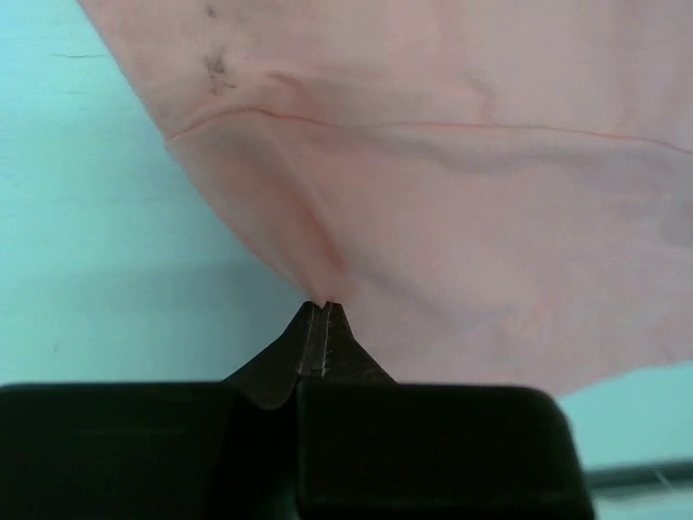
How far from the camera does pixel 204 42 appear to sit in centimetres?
11.9

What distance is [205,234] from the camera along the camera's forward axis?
14.8cm

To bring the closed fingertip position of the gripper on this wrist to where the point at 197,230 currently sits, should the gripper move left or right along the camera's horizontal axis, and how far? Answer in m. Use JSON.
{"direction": "left", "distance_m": 0.043}

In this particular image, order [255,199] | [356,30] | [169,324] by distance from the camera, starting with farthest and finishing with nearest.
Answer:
[169,324], [255,199], [356,30]

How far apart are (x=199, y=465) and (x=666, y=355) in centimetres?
24.1

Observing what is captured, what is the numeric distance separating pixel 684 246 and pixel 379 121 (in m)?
0.139

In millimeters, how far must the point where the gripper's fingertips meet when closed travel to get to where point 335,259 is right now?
21

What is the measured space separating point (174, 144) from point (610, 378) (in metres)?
0.221

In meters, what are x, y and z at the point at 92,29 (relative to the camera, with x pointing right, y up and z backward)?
(-0.067, 0.064, -0.114)

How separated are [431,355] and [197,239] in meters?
0.111

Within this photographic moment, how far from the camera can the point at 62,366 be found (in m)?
0.172

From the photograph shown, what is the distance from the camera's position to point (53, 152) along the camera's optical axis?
129 mm

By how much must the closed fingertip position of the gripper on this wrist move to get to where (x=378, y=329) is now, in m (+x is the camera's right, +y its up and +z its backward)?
(0.022, -0.011, -0.029)

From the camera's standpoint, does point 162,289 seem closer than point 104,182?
No

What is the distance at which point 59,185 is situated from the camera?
0.135 metres

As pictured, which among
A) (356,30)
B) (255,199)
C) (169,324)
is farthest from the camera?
(169,324)

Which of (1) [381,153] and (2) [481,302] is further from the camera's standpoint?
(2) [481,302]

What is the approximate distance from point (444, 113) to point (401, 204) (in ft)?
0.110

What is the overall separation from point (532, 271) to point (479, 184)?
0.154 feet

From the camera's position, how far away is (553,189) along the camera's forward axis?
0.154 m

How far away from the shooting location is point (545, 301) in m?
0.179

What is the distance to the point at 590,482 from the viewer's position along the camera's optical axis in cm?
25.7

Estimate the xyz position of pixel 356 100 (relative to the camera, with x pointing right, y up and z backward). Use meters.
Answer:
(0.006, 0.051, -0.131)

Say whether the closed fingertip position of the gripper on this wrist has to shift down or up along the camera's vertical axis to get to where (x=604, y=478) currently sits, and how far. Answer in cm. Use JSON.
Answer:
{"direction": "down", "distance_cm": 11.4}

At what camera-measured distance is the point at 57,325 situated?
0.162 meters

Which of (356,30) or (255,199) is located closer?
(356,30)

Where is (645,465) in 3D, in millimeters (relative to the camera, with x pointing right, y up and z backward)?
(184, -120, -252)
